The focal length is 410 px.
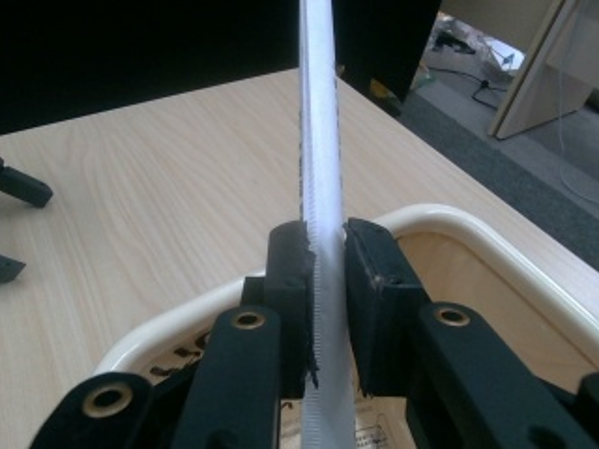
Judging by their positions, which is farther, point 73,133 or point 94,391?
point 73,133

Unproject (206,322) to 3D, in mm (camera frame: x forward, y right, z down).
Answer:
(136, -31, 33)

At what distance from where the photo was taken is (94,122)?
433mm

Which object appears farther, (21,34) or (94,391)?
(21,34)

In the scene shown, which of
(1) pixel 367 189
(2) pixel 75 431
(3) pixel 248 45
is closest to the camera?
(2) pixel 75 431

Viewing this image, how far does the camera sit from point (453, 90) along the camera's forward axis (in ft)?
6.109

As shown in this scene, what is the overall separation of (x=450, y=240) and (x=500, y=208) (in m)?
0.263

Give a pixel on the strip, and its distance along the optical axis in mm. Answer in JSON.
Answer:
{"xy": [319, 113], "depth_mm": 119}

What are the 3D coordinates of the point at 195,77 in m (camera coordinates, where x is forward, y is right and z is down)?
(0.812, -0.210, -0.296)

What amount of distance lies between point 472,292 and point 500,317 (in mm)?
14

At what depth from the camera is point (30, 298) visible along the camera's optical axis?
288 mm

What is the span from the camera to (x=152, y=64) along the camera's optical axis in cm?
74.9

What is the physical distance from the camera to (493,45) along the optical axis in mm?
2038

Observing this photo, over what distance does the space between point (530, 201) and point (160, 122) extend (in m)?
1.341

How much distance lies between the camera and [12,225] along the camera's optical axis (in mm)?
332

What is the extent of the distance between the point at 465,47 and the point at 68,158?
224.7 centimetres

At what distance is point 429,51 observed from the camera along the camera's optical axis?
2.117 meters

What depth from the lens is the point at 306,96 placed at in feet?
0.412
